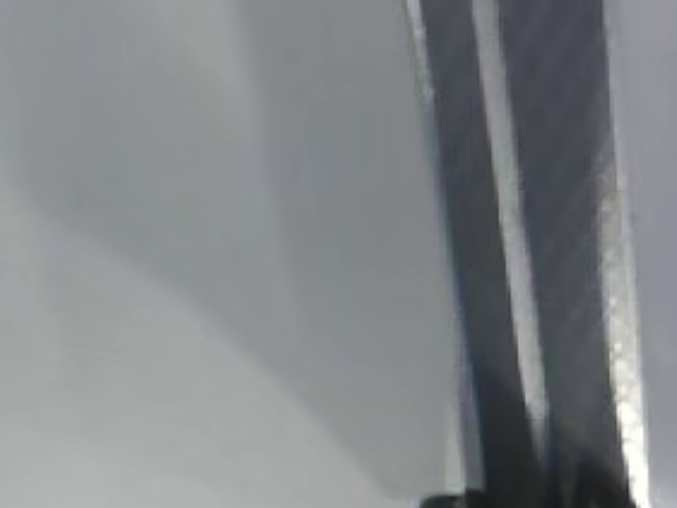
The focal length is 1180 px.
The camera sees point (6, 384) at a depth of 12.1 centimeters.
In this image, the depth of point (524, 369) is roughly 12.4 centimeters.
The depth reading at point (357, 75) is 11.4 centimeters.
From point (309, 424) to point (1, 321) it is 3.1 centimeters.
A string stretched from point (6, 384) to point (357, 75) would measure 4.5 centimeters.
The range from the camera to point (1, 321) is 11.8 centimeters.
